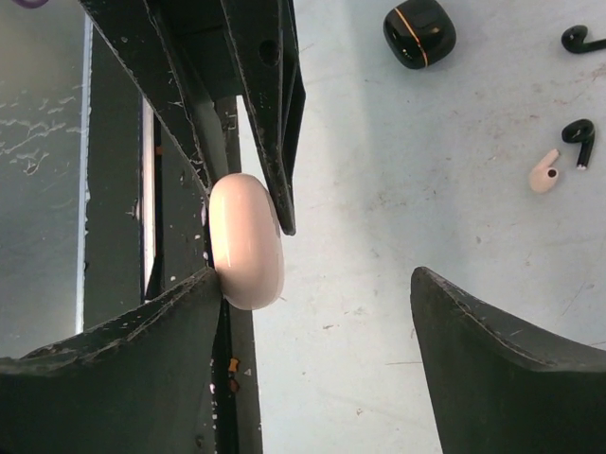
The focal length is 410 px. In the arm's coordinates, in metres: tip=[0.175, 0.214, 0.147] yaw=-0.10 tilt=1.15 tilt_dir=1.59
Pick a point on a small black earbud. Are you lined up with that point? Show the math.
Small black earbud: pixel (579, 132)
Where the gripper would land if lowered straight down: (372, 302)
Gap right in the picture ≈ 0.140 m
Gap up in the picture ≈ 0.101 m
Picture right, in the arm's axes = (cos(yaw), sin(yaw)) = (cos(-0.10), sin(-0.10)) = (0.995, -0.100)
Picture up, in the arm's axes = (-sin(yaw), cos(yaw)) = (0.100, 0.995)
Move = gap right × picture right + gap up × picture up = 0.140 × (0.995, -0.100) + 0.101 × (0.100, 0.995) = (0.149, 0.086) m
Target = tip + move = (0.175, 0.214) + (0.149, 0.086) = (0.324, 0.300) m
Length of the move = √(0.149² + 0.086²) = 0.172 m
Lined up (within 0.02 m)? 0.172 ≥ 0.02, so no
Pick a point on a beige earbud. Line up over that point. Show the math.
Beige earbud: pixel (544, 172)
Where the gripper would land if lowered straight down: (372, 302)
Gap right in the picture ≈ 0.114 m
Gap up in the picture ≈ 0.075 m
Picture right, in the arm's axes = (cos(yaw), sin(yaw)) = (cos(-0.10), sin(-0.10)) = (0.995, -0.100)
Picture up, in the arm's axes = (-sin(yaw), cos(yaw)) = (0.100, 0.995)
Move = gap right × picture right + gap up × picture up = 0.114 × (0.995, -0.100) + 0.075 × (0.100, 0.995) = (0.121, 0.063) m
Target = tip + move = (0.175, 0.214) + (0.121, 0.063) = (0.296, 0.277) m
Length of the move = √(0.121² + 0.063²) = 0.136 m
Lined up to begin with (within 0.02 m)? 0.136 ≥ 0.02, so no
